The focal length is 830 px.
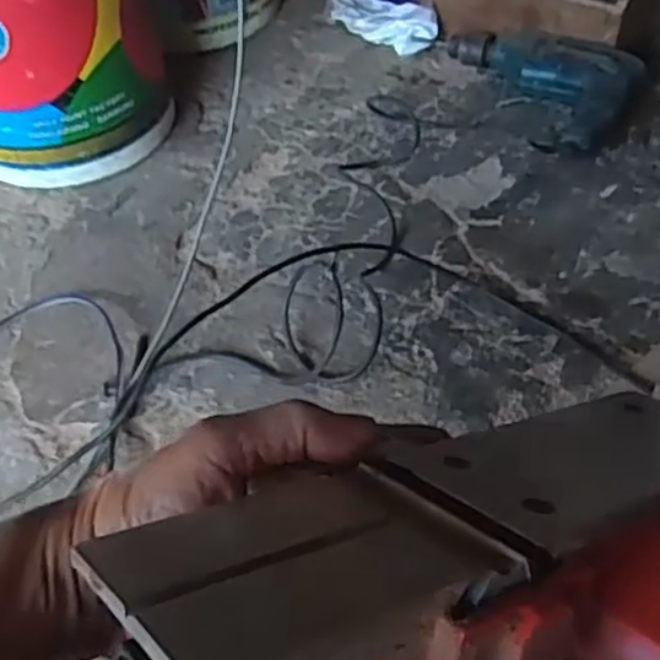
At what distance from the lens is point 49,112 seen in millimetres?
1012

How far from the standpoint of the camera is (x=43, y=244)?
1019 mm

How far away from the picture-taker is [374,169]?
1.057 meters

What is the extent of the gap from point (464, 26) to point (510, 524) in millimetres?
1032

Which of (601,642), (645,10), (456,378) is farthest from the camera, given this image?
(645,10)

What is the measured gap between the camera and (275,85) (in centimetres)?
119.9

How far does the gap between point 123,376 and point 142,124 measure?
1.247 ft

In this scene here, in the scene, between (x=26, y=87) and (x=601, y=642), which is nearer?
(x=601, y=642)

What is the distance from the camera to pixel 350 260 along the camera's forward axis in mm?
944

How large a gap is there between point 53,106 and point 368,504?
86.3cm

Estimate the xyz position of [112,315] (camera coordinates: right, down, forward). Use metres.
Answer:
(-0.233, -0.012, 0.914)

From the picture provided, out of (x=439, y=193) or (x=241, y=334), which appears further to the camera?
(x=439, y=193)

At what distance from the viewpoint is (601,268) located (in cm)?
88.9

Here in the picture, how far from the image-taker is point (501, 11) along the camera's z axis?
1129 mm

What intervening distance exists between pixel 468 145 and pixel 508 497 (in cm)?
83.6

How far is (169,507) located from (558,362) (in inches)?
23.83

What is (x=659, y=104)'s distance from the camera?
1067mm

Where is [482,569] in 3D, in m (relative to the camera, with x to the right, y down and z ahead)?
(0.045, 0.071, 0.236)

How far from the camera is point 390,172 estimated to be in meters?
1.045

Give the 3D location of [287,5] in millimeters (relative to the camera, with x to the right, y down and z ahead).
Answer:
(-60, -481, 1319)

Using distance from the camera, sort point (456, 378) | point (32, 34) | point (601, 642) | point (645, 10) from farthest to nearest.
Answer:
point (645, 10), point (32, 34), point (456, 378), point (601, 642)

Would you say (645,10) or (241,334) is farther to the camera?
(645,10)

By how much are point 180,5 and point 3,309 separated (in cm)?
52.5
